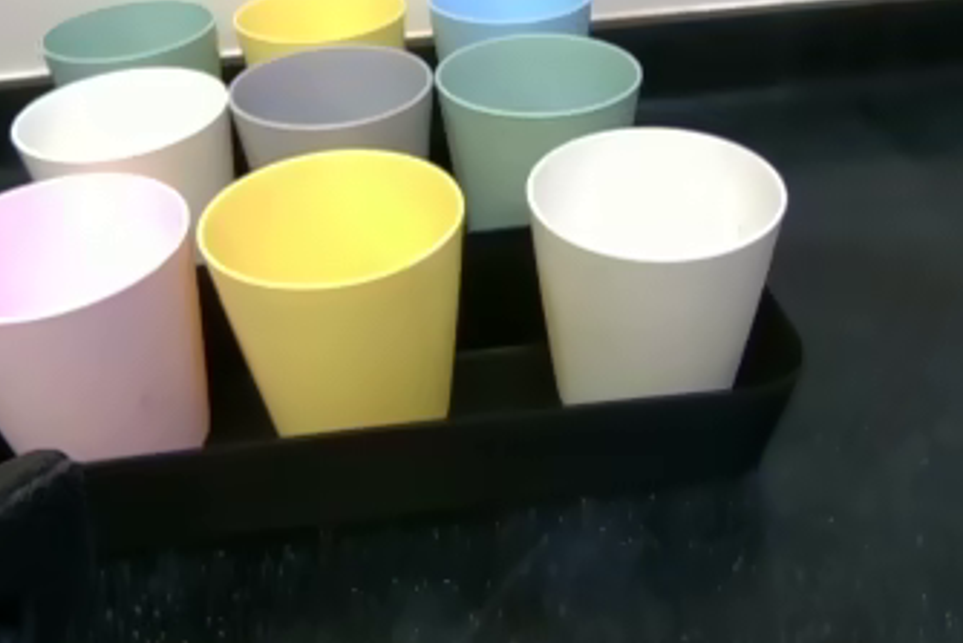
from the camera's view, the white cup near (658, 203) is, relative to the yellow cup near (333, 232), on the right.
Sliding the black tray near (517, 451) over to the pink cup near (50, 281) would move it in the image in this vertical direction: up.
The black tray near (517, 451) reaches the white cup near (658, 203) after moving, by the camera's directions, 46 mm to the right, 73 mm up and 28 mm forward.
to get centred horizontally in the frame, the pink cup near (50, 281) needs to go right.
In image terms, the vertical direction the black tray near (517, 451) must move to reach the yellow cup near (333, 232) is up.
